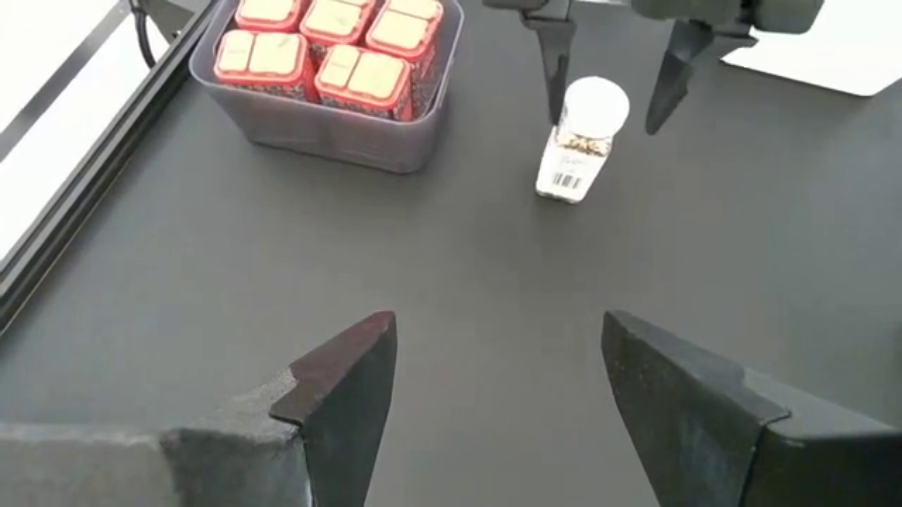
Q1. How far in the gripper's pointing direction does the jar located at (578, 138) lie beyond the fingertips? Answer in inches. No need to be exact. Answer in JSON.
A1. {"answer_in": 9}

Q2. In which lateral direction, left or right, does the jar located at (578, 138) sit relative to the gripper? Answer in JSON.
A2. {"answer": "right"}

